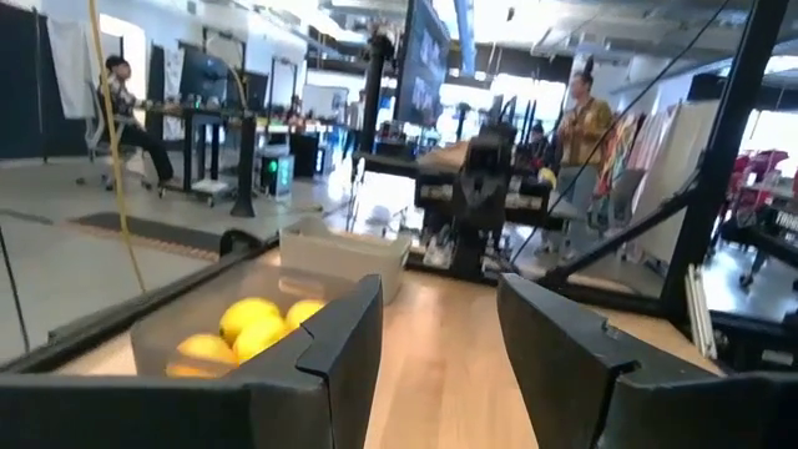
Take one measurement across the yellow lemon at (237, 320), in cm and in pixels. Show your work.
Physical span ≈ 5.7 cm
Opposite edges: (220, 331), (270, 301)
Span in pixels = √((270 − 220)² + (331 − 301)²) = 58 px
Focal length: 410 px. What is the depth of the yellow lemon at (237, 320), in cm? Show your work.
Distance = focal length × physical span / span in pixels = 410 × 5.7 / 58 = 40.3 cm
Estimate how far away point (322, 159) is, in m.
5.298
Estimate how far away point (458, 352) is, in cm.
49.8
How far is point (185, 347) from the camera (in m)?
0.327
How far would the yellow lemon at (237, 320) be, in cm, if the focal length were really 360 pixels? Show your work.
Distance = focal length × physical span / span in pixels = 360 × 5.7 / 58 = 35.4 cm
